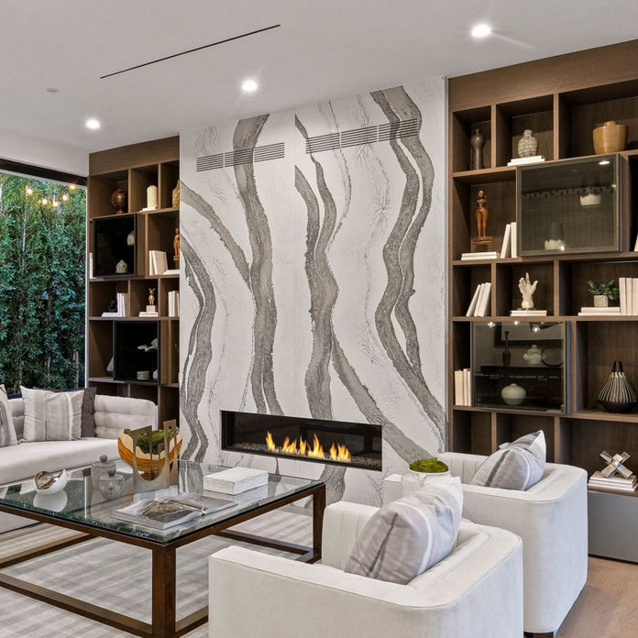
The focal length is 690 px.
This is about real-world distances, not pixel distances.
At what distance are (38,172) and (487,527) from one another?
5.00 meters

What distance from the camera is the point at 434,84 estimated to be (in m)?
4.36

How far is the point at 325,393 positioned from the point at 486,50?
2.34 metres

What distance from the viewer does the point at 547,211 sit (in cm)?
402

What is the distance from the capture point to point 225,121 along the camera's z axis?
17.1ft

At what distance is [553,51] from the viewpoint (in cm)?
394

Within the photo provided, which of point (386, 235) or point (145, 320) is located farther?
point (145, 320)

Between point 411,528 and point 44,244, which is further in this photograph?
point 44,244

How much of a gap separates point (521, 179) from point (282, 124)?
1771mm

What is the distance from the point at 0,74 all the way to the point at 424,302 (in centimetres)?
296

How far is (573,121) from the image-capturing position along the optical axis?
14.1 feet

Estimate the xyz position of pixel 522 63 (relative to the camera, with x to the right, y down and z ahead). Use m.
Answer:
(1.18, -1.48, 4.12)

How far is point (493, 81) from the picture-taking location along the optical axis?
4.23 m

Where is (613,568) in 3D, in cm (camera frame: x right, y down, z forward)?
(154, 131, 368)

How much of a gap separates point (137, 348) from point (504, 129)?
3.45 metres

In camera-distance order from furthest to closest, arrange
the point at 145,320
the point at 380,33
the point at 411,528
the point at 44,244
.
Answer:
the point at 44,244, the point at 145,320, the point at 380,33, the point at 411,528

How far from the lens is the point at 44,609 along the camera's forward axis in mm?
2966

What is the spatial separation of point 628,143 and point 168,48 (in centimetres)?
269

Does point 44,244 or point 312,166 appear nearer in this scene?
point 312,166

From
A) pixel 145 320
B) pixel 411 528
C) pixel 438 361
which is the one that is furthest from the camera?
pixel 145 320

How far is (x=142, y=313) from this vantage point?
19.4 ft

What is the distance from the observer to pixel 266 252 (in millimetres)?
5034

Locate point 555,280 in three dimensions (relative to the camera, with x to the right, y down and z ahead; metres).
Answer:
(1.35, -0.22, 4.04)
